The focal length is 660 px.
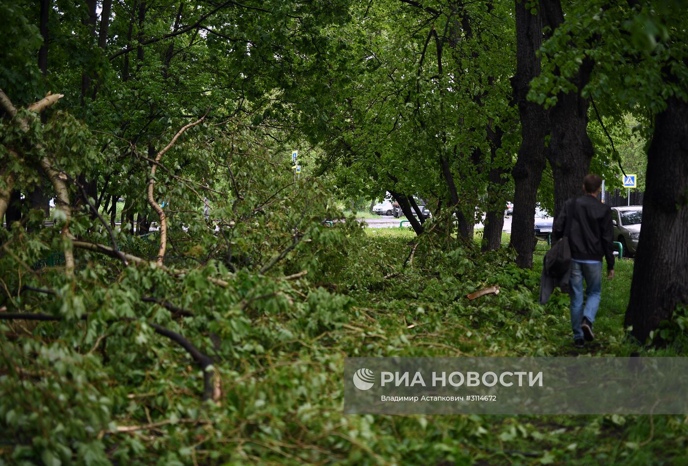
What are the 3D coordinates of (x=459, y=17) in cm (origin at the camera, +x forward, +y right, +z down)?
(1459, 257, -479)

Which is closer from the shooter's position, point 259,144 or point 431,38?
point 259,144

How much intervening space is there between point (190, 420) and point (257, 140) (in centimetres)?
673

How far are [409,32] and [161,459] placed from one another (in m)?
14.0

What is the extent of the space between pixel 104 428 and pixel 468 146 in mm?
12677

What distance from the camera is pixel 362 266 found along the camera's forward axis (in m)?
9.70

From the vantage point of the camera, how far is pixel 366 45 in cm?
1648

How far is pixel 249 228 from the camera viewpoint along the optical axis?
807 centimetres

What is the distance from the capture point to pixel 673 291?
274 inches

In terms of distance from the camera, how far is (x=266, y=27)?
44.8 feet

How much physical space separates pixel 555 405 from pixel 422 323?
161 cm

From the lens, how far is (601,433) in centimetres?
468

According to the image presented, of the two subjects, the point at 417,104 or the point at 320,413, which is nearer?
the point at 320,413

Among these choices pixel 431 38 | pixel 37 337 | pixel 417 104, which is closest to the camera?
pixel 37 337

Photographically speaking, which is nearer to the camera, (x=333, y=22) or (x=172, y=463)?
(x=172, y=463)

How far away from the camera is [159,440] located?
399 centimetres

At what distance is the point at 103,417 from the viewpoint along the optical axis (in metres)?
3.85

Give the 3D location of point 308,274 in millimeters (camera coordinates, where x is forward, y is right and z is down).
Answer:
(7555, -405, 472)

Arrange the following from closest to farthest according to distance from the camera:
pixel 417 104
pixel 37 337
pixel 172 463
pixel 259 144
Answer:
pixel 172 463 < pixel 37 337 < pixel 259 144 < pixel 417 104

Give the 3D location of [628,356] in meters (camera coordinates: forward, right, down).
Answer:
(6.39, 2.77, 1.20)

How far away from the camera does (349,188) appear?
20094 mm

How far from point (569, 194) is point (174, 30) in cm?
1111

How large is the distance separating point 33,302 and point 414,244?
6059mm
